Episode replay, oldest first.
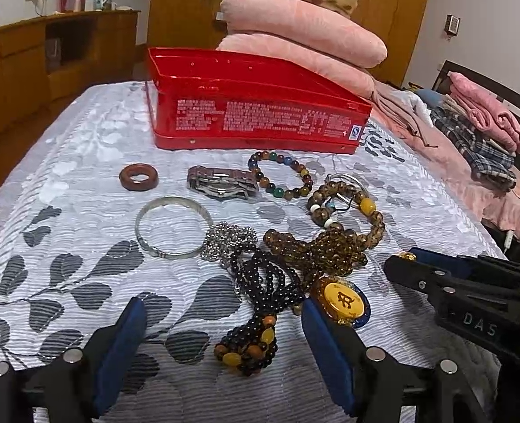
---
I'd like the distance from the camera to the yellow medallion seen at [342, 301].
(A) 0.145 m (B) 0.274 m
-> (A) 0.145 m
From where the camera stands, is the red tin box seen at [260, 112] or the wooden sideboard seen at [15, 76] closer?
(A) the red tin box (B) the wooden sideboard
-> (A) the red tin box
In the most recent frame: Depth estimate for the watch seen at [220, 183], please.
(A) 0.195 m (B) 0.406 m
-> (A) 0.195 m
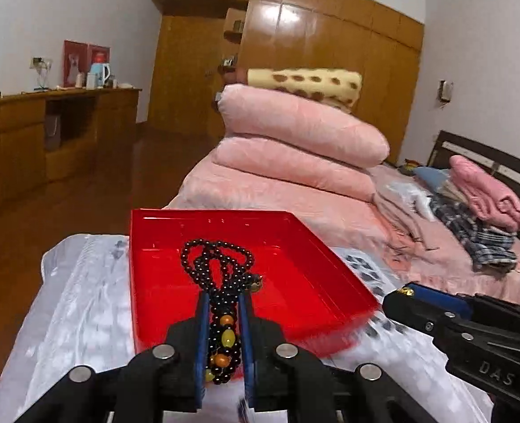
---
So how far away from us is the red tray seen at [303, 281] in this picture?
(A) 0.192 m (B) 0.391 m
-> (B) 0.391 m
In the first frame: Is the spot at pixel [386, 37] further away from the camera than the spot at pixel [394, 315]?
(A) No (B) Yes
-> (B) Yes
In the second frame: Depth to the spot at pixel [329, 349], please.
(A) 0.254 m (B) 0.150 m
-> (A) 0.254 m
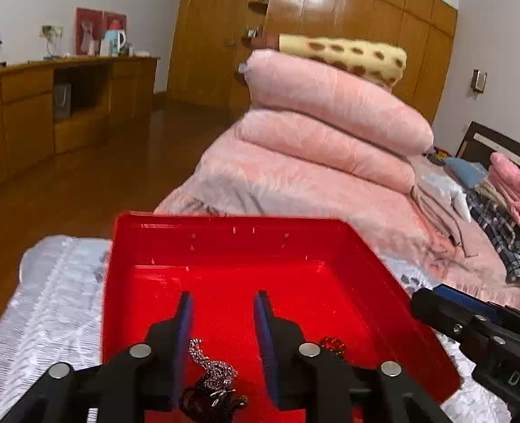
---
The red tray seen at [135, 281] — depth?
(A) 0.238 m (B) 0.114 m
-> (A) 0.238 m
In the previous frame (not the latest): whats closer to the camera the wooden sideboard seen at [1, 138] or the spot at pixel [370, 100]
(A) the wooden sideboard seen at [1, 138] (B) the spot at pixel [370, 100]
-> (A) the wooden sideboard seen at [1, 138]
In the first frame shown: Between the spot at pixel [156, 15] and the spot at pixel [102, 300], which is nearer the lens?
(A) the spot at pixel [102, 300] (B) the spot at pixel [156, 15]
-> (A) the spot at pixel [102, 300]
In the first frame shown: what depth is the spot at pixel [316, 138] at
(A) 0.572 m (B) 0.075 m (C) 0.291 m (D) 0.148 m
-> (C) 0.291 m
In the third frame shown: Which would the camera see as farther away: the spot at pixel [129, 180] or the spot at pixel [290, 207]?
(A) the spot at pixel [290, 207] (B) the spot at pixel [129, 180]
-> (B) the spot at pixel [129, 180]
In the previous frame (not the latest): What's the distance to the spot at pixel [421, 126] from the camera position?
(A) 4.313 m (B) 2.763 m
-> (B) 2.763 m
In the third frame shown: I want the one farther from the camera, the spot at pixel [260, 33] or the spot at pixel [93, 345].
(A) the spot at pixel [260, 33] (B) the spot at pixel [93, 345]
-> (A) the spot at pixel [260, 33]
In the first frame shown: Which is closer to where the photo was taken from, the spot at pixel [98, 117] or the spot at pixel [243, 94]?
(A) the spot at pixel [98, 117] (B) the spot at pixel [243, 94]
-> (B) the spot at pixel [243, 94]
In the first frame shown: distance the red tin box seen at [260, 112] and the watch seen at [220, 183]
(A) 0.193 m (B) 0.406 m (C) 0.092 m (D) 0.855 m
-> (C) 0.092 m
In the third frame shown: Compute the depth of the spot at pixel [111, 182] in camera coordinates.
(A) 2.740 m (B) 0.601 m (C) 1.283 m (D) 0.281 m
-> (C) 1.283 m
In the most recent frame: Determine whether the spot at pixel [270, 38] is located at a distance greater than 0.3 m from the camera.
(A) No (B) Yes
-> (B) Yes
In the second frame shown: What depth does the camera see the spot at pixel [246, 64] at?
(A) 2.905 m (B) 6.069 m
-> (A) 2.905 m
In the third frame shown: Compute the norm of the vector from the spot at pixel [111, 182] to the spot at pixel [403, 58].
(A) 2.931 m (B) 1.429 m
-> (B) 1.429 m
